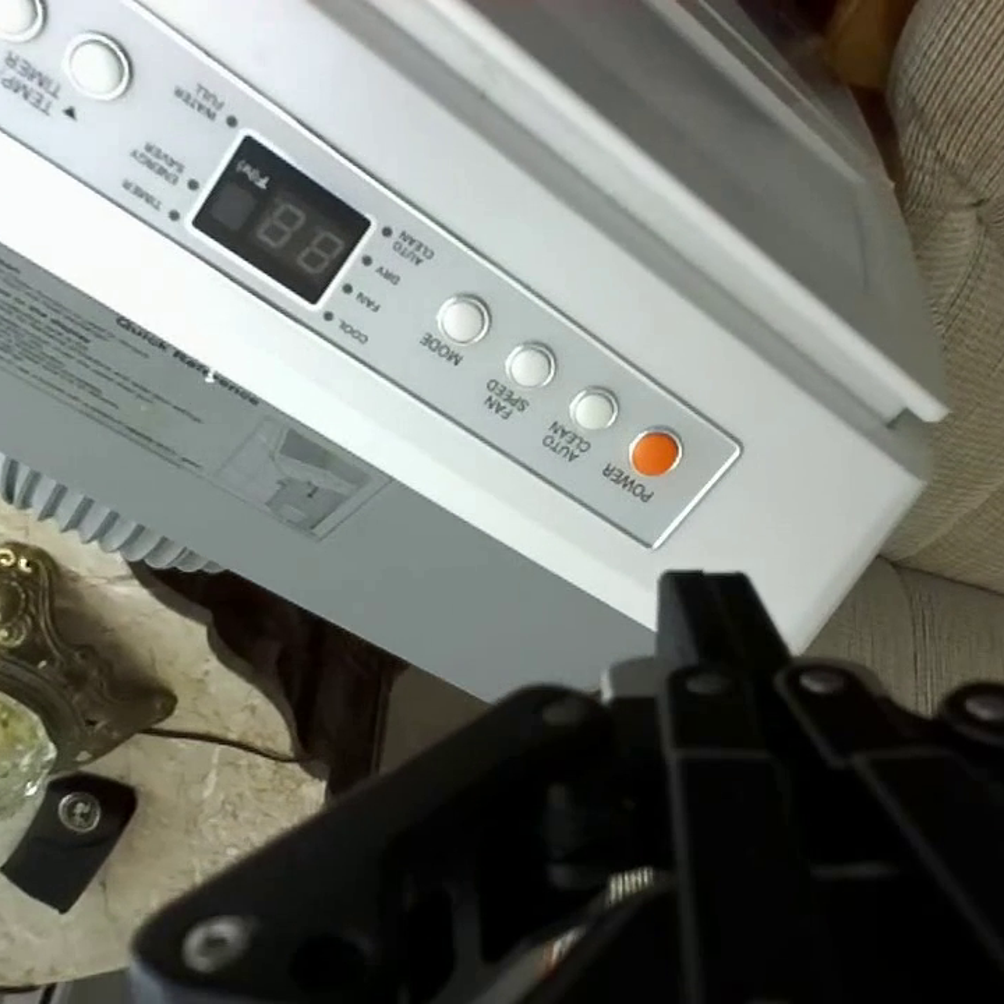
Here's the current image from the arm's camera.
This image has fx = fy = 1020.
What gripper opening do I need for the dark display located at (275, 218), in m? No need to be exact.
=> It measures about 0.04m.
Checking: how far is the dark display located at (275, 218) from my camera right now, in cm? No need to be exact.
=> Estimated at 29cm.
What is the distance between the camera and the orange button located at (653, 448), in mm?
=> It's roughly 338mm from the lens.
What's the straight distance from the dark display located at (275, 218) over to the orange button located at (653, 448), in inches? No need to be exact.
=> Best guess: 5in.
